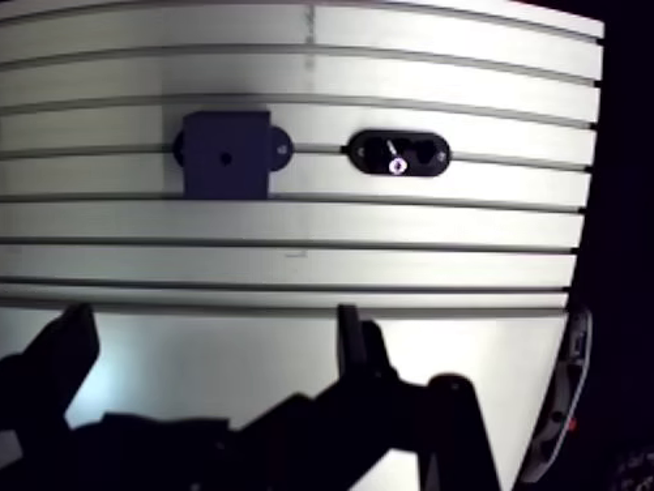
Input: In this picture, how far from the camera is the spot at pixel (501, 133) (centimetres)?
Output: 50.1 centimeters
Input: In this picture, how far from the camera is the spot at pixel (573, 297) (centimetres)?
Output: 57.8 centimeters
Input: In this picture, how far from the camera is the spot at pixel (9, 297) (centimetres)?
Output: 51.6 centimeters
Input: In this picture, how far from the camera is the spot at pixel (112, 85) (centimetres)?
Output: 45.4 centimeters
